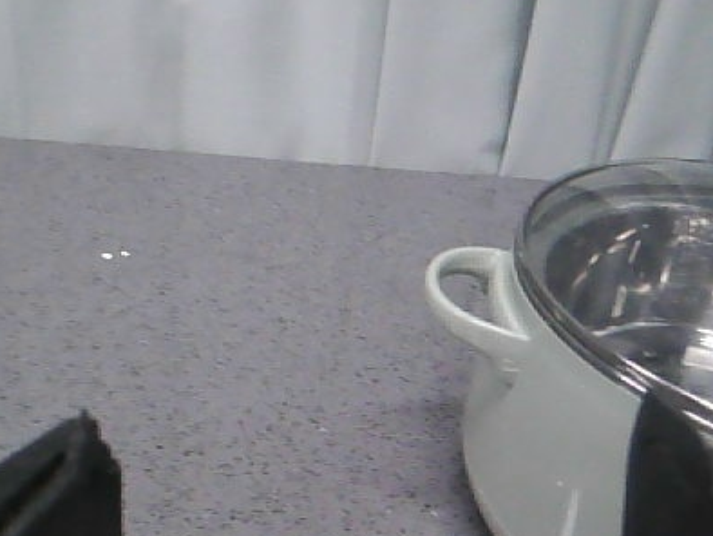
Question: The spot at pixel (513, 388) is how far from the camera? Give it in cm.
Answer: 35.2 cm

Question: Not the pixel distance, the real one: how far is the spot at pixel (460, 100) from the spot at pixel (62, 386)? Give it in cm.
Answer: 41.2 cm

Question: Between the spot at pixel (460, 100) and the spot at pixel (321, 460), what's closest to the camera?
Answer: The spot at pixel (321, 460)

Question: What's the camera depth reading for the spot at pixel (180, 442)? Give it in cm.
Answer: 44.8 cm

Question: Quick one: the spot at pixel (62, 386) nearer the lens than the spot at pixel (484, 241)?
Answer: Yes

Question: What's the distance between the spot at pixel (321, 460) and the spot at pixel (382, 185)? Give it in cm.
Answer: 33.9 cm

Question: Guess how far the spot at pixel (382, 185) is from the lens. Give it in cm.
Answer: 73.8 cm

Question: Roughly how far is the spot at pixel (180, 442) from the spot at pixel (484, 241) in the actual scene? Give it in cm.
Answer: 30.4 cm

